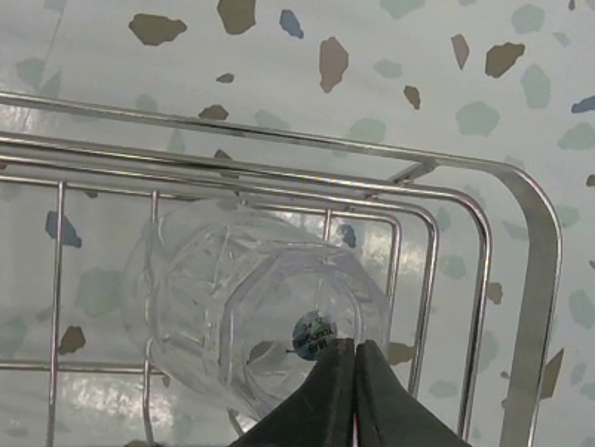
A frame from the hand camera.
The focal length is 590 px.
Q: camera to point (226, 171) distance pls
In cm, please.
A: 22.9 cm
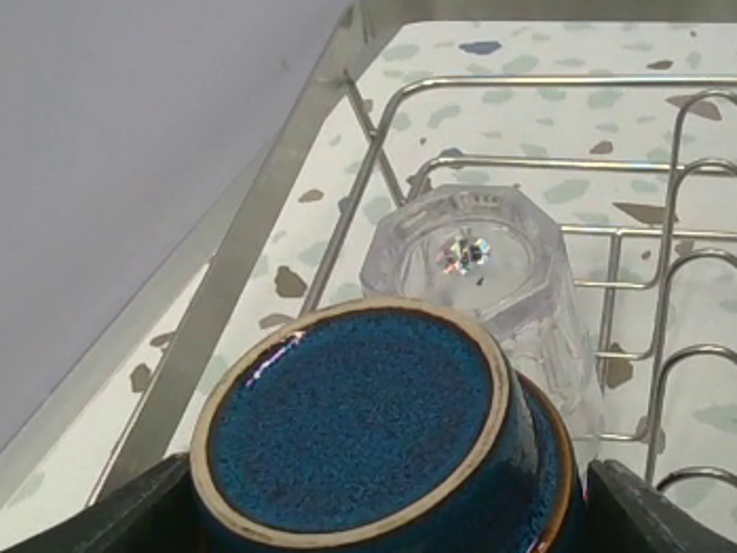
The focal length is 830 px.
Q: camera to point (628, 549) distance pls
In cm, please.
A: 11.5 cm
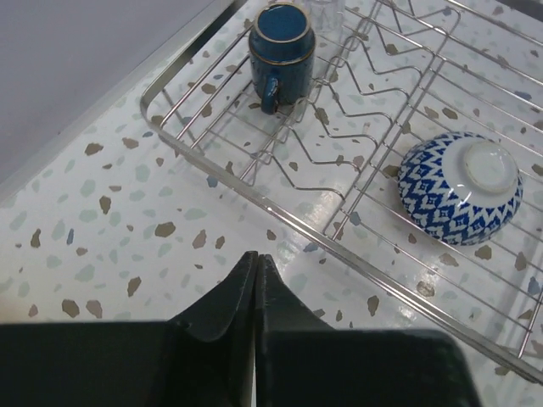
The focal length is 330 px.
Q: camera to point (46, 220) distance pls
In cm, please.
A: 33.8 cm
